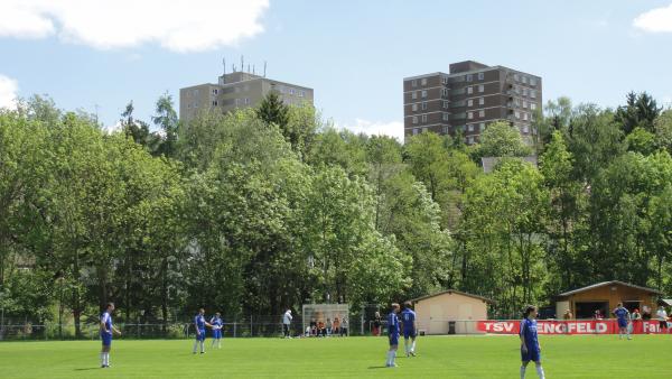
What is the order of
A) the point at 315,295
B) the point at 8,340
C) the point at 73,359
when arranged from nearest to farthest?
1. the point at 73,359
2. the point at 8,340
3. the point at 315,295

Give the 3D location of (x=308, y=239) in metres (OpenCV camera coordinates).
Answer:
(-2.26, 4.11, 67.12)

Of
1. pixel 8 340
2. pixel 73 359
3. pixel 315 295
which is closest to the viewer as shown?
pixel 73 359

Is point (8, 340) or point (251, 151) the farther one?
point (251, 151)

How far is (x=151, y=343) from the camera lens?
164 ft

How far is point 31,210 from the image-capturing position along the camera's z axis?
66938 mm

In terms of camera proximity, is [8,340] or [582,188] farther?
[582,188]

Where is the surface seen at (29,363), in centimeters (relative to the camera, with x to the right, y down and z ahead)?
(-1117, 635, 2970)

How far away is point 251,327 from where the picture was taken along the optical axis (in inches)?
2601

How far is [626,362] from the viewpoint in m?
26.9

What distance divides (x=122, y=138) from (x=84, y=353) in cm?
3555

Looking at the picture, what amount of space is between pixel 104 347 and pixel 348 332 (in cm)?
3553

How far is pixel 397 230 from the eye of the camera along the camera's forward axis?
2955 inches

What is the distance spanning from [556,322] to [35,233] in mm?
40659

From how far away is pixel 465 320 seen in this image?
62.7 metres

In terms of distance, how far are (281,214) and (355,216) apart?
6194 millimetres

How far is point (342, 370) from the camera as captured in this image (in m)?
24.9

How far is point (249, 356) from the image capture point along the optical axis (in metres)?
33.5

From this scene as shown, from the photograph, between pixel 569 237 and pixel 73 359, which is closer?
pixel 73 359

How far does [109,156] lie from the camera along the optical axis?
67.4m

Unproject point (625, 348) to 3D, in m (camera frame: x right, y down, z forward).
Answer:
(12.76, 6.98, 35.91)

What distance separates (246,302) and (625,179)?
36.0m

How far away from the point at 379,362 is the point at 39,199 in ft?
144
